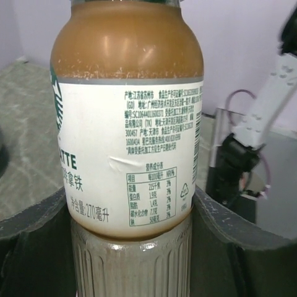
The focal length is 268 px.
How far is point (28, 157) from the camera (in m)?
0.639
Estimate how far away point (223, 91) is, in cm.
85.2
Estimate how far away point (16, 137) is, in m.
0.675
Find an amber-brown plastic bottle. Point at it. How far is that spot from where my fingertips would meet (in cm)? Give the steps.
Where the fingertips would meet: at (136, 181), depth: about 14.9 cm
Amber-brown plastic bottle: at (127, 56), depth: about 7.1 cm
Forward = object depth - fingertip depth = 7.1 - 14.9 = -7.8 cm
Right of the fingertips: about 0.1 cm
Down from the fingertips: about -4.2 cm
Total distance = sqrt(forward^2 + right^2 + down^2) = sqrt((-7.8)^2 + 0.1^2 + (-4.2)^2) = 8.9 cm
